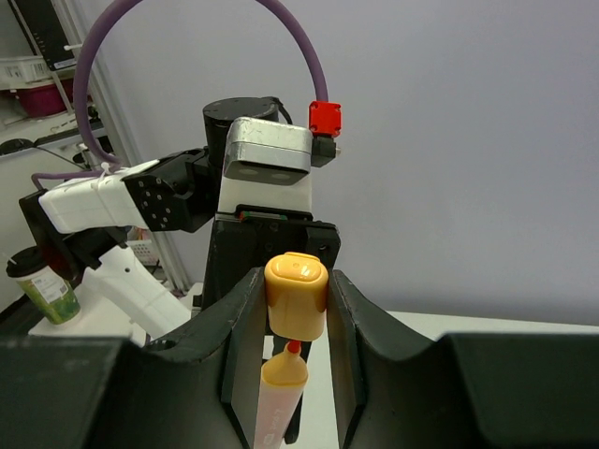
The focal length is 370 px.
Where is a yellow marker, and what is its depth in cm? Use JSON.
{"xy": [296, 276], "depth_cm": 13.0}
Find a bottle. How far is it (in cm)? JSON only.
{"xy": [284, 379], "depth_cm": 17.0}
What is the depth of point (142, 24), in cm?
57.3
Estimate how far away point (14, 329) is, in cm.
213.5
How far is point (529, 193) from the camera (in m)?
0.562
